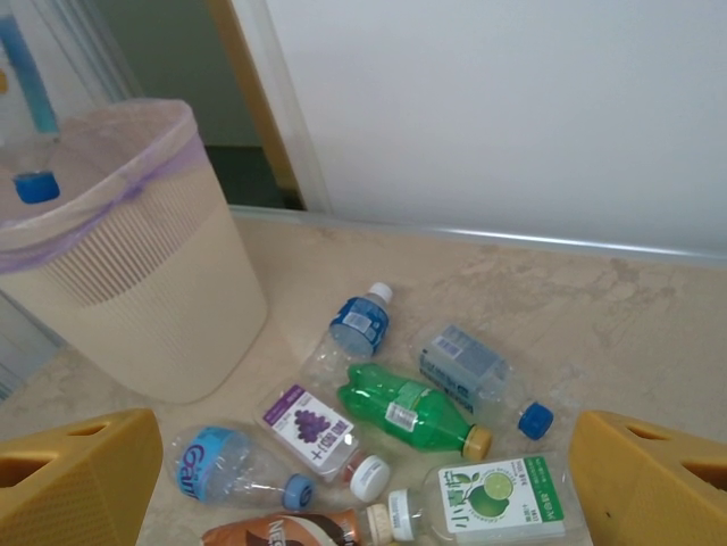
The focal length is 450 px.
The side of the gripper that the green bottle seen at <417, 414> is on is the right.
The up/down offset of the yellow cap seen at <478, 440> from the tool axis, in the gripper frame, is 0.25 meters down.
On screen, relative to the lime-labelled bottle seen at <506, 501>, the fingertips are higher.
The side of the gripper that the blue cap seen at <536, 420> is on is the right.
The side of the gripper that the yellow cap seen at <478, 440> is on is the right.
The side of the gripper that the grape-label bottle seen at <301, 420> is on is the left.
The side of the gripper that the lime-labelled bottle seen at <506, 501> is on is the right.
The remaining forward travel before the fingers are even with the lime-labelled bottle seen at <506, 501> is 0.17 meters.
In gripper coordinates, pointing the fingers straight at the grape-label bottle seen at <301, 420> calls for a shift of 0.07 meters left and 0.28 meters down.
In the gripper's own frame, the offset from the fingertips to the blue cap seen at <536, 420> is 0.16 meters right, 0.24 meters down and 0.24 meters forward.
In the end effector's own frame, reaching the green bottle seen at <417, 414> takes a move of 0.05 meters right, 0.24 meters down and 0.25 meters forward.
